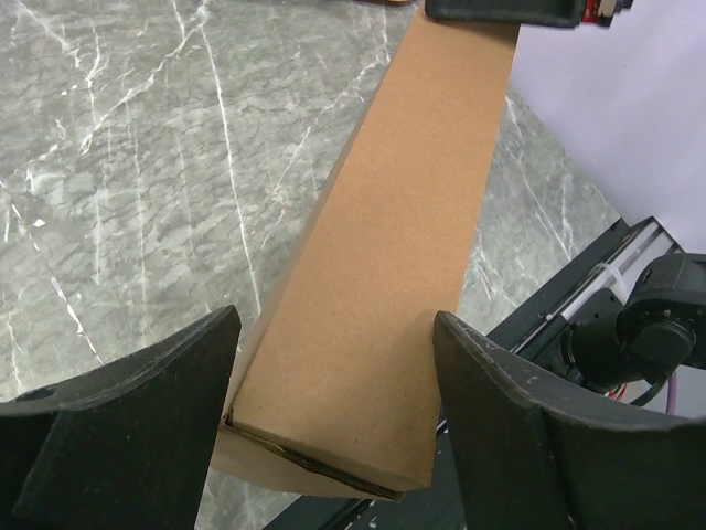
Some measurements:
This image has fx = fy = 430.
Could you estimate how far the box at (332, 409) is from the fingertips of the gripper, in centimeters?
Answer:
3.2cm
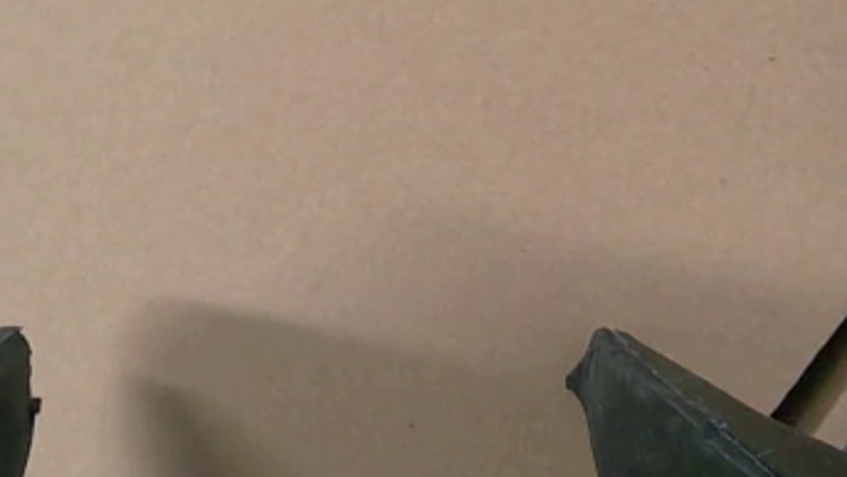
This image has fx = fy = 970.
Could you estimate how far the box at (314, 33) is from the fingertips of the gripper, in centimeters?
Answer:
5.6cm
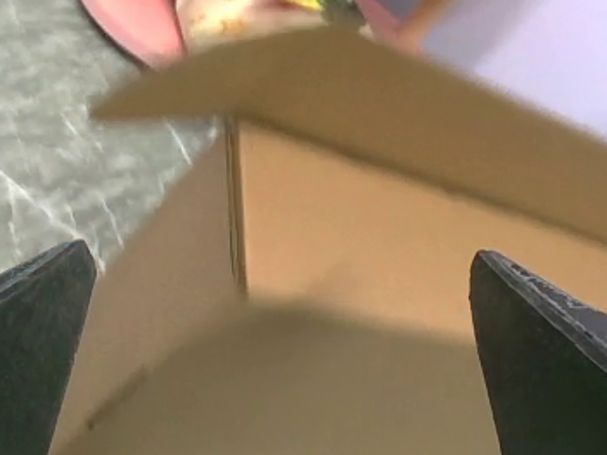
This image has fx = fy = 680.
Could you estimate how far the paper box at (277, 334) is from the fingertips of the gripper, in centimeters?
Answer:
6.7cm
